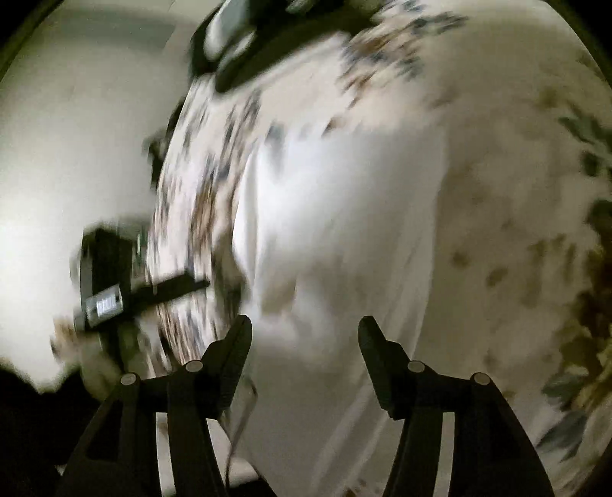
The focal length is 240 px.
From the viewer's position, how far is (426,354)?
4.89 inches

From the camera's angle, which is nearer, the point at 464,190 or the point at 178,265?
the point at 464,190

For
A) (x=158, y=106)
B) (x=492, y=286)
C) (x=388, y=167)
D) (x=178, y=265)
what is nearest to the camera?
(x=492, y=286)

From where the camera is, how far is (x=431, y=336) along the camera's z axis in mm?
124

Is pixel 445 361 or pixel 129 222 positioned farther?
pixel 129 222

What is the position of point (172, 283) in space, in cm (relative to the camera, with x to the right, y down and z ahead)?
(-14.7, 3.3, 24.0)

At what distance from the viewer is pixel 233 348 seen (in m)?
0.09

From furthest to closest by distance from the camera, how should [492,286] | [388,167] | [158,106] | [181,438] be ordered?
1. [158,106]
2. [388,167]
3. [492,286]
4. [181,438]

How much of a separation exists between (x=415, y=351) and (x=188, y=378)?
5.13 inches

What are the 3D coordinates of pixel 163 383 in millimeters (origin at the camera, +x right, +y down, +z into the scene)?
(-53, 49, 69)

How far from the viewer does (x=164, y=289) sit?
0.763 ft

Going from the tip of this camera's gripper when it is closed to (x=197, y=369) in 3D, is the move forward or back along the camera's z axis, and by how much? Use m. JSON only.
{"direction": "back", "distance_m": 0.055}

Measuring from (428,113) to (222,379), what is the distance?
204mm

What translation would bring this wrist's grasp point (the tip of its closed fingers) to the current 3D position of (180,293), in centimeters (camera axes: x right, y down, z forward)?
(-13.9, 0.7, 11.3)

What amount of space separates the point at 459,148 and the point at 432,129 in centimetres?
2.5

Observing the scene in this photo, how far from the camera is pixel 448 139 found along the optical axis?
0.406 ft

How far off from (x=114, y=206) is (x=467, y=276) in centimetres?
220.2

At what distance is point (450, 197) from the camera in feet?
0.41

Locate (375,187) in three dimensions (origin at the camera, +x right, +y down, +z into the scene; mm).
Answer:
(54, -49, 160)

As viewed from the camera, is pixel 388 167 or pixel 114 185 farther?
pixel 114 185

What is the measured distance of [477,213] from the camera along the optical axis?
11.2cm

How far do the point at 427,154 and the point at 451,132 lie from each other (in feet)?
0.09

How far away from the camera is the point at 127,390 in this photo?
56 mm

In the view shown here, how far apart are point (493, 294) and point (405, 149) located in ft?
0.38

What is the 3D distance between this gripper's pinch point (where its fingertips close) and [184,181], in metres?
0.45

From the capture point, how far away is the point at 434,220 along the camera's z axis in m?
0.13

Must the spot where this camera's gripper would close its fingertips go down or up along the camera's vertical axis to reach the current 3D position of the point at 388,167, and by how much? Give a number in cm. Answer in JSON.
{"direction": "up", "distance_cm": 10.0}
